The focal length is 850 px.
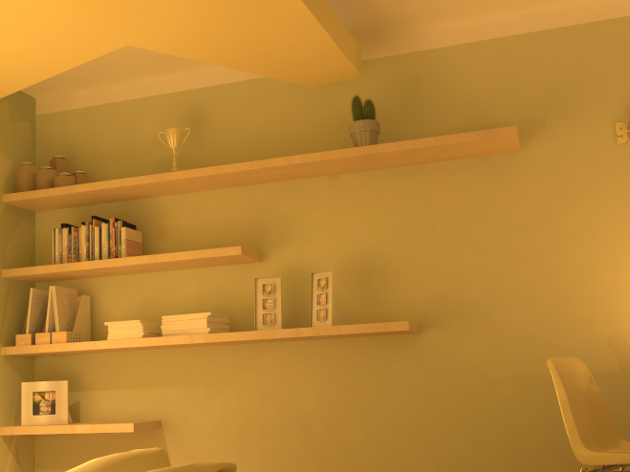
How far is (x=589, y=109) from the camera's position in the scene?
12.9 feet

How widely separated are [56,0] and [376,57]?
1.71m

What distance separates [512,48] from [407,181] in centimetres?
78

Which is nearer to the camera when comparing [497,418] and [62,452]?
[497,418]

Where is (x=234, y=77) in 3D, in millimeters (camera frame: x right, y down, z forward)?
(-422, -829, 4430)

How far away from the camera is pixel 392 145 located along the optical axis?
383 centimetres

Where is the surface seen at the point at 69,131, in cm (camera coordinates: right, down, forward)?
(-137, -59, 466)

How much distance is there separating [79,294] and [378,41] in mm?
2045

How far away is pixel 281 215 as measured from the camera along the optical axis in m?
4.24

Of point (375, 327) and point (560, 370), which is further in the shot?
point (375, 327)

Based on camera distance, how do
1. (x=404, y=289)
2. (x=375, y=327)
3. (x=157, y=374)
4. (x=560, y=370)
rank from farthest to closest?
1. (x=157, y=374)
2. (x=404, y=289)
3. (x=375, y=327)
4. (x=560, y=370)

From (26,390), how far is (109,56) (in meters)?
1.75

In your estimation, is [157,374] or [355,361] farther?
[157,374]

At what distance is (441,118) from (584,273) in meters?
0.97

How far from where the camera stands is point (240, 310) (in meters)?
4.23

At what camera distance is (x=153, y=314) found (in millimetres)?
4350

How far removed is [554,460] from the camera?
147 inches

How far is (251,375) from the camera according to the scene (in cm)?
416

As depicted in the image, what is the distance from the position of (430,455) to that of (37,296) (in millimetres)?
2126

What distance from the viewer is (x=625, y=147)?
385cm

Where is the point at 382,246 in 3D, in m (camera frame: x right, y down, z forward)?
(0.32, 0.05, 4.08)

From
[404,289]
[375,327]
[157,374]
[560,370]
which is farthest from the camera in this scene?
[157,374]

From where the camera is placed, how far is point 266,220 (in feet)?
14.0
